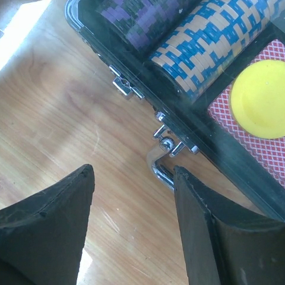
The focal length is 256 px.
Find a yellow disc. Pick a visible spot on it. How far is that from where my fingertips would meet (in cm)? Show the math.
Where the fingertips would meet: at (134, 171), depth: about 14.9 cm
Yellow disc: at (269, 98), depth: about 15.8 cm
Forward = object depth - fingertip depth = 15.8 - 14.9 = 0.9 cm
Right of the fingertips: about 8.4 cm
Down from the fingertips: about -4.4 cm
Straight-line distance = sqrt(forward^2 + right^2 + down^2) = sqrt(0.9^2 + 8.4^2 + (-4.4)^2) = 9.5 cm
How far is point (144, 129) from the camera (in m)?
0.190
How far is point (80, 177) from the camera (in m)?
0.120
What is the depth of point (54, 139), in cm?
19.2
